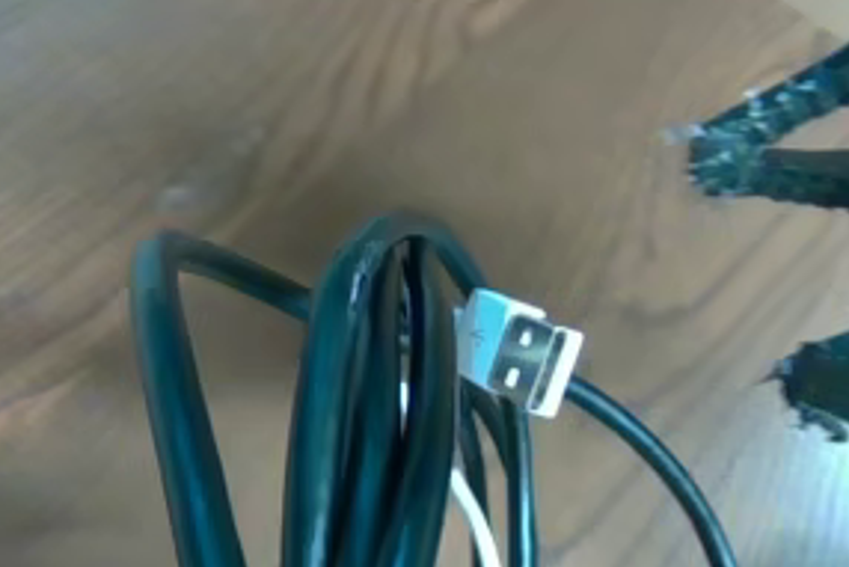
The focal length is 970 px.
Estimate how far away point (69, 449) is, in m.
0.424
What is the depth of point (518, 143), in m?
0.609
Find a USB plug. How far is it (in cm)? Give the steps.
Pixel: (526, 360)
Edges: (491, 393), (538, 311)
Size in the image = √((538 − 491)² + (393 − 311)²) = 95 px
Real size ≈ 1.4 cm
Depth = focal length × real size / size in the image = 970 × 1.4 / 95 = 14.3 cm
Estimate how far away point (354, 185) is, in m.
0.553
